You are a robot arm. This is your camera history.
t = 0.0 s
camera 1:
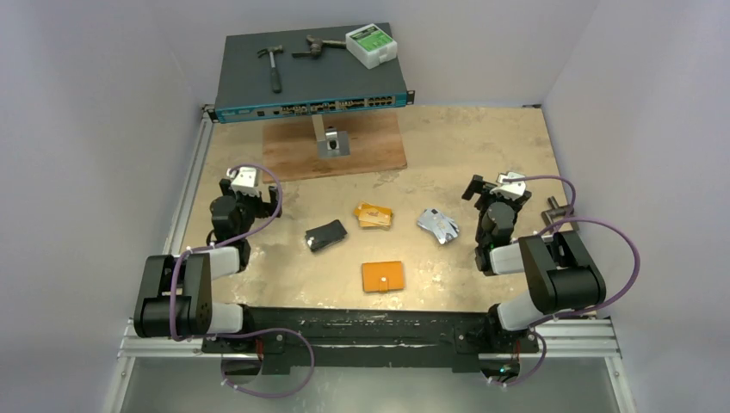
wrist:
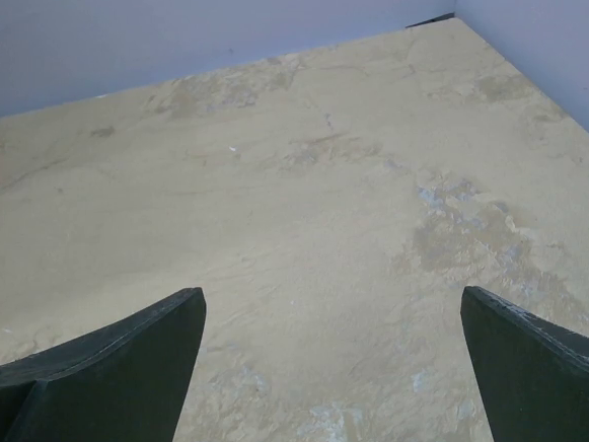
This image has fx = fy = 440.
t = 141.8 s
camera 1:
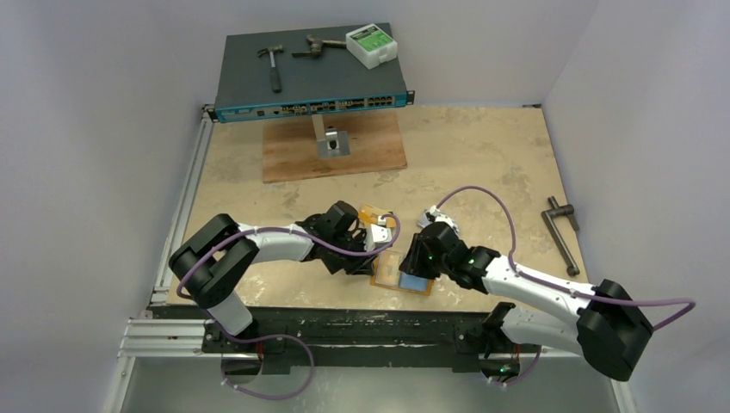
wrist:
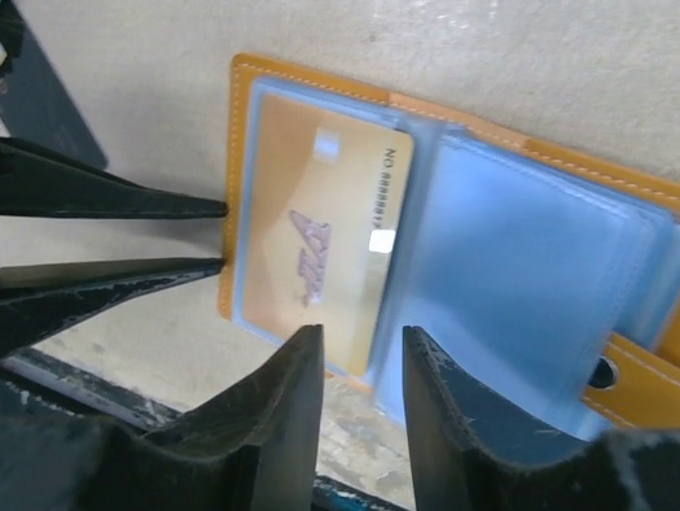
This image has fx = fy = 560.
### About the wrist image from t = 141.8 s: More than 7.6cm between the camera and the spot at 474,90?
Yes

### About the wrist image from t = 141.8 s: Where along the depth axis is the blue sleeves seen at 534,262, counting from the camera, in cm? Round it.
14cm

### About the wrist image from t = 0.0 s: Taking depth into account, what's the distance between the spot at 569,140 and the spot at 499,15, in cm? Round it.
17cm

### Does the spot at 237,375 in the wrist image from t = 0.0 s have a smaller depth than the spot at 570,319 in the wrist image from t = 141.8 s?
No

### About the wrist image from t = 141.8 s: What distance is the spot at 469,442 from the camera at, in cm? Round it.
7cm

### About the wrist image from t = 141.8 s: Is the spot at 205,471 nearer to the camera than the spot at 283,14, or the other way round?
The spot at 205,471

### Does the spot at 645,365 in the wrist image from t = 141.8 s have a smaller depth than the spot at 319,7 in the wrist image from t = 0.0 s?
Yes

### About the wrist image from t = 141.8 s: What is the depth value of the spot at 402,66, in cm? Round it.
16cm

